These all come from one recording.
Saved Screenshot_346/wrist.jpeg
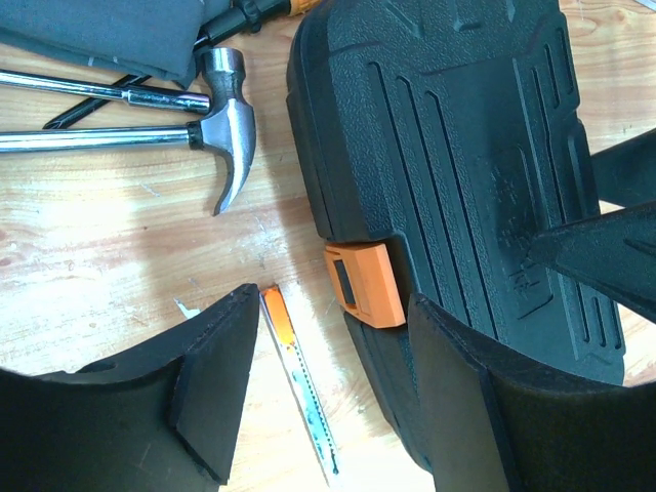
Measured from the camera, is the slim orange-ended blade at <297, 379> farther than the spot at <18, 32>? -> Yes.
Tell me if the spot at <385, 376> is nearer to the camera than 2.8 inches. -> No.
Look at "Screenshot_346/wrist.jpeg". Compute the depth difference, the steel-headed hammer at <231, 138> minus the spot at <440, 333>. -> It's 3.0 inches farther away.
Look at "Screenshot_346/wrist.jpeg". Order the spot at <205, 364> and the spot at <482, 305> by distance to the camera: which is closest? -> The spot at <205, 364> is closest.
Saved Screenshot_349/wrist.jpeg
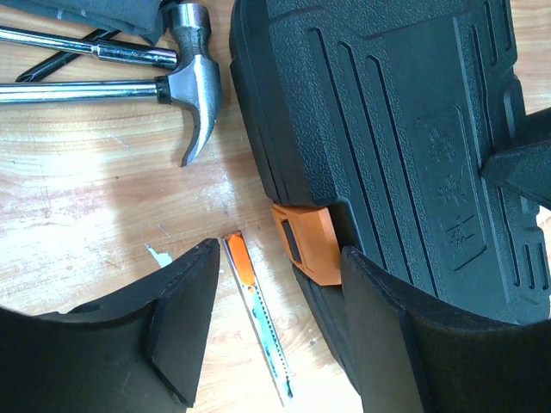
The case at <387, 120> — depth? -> Estimated at 5.6 inches.
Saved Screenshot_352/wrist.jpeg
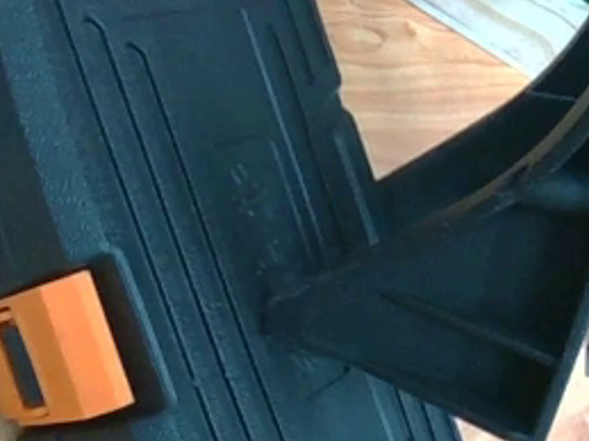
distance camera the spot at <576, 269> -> Close to 8.7 inches.
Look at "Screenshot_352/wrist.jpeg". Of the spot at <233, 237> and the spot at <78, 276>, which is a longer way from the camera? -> Probably the spot at <233, 237>.
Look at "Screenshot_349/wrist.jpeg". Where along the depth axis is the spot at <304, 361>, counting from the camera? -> The depth is 8.6 inches.
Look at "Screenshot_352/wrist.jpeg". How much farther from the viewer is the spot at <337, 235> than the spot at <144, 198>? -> The gap is 2.3 inches.
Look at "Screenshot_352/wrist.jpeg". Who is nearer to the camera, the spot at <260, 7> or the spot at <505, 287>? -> Closer: the spot at <505, 287>
